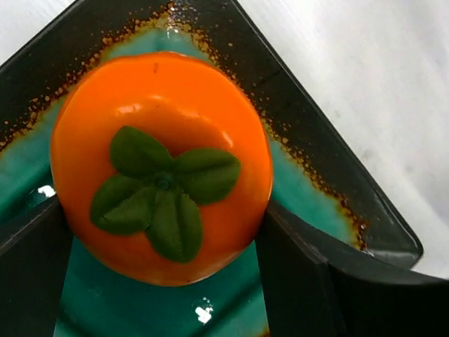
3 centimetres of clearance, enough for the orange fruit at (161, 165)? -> no
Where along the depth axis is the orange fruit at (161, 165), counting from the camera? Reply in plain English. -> Its depth is about 11.0 centimetres.
